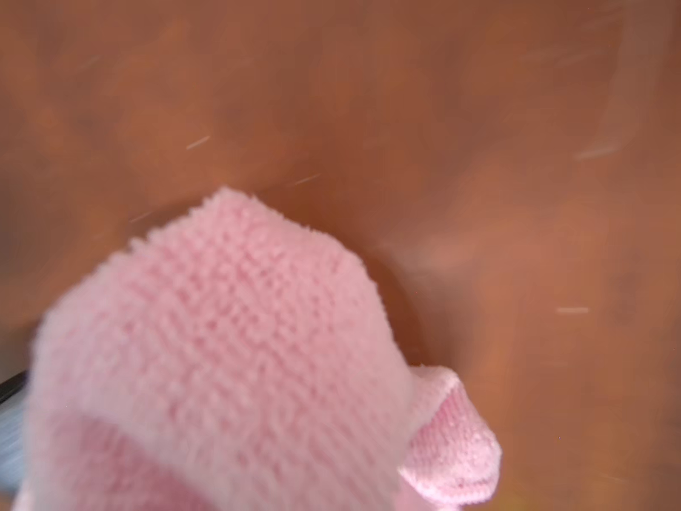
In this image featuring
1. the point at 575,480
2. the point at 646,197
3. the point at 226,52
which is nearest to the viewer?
the point at 226,52

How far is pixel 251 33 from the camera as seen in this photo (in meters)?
0.087

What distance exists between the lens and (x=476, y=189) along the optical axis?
0.355 feet

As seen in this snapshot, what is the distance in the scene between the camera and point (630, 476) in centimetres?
16.9

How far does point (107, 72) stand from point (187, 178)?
3.9 centimetres

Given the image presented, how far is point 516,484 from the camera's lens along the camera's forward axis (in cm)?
17.0

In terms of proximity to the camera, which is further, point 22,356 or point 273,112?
point 22,356

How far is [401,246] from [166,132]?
9.4 cm

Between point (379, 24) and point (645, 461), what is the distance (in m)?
0.231

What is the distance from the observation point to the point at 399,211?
0.359ft

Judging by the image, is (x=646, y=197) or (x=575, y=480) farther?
(x=575, y=480)

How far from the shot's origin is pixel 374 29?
89mm

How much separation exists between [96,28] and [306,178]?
3.14 inches

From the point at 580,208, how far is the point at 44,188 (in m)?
0.201

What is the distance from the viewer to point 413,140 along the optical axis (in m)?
0.101

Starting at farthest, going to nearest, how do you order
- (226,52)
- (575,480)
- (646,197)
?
(575,480) → (646,197) → (226,52)

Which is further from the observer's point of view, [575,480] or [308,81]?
[575,480]

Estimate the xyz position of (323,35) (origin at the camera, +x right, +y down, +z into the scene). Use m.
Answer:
(-0.006, -0.064, 0.088)

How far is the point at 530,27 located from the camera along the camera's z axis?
0.092 metres

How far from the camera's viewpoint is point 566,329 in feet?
0.433

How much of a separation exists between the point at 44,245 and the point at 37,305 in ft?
0.100

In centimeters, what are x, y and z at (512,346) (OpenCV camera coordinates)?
(7.4, 3.7, 13.4)

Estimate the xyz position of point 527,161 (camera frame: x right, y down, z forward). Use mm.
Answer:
(64, -30, 106)
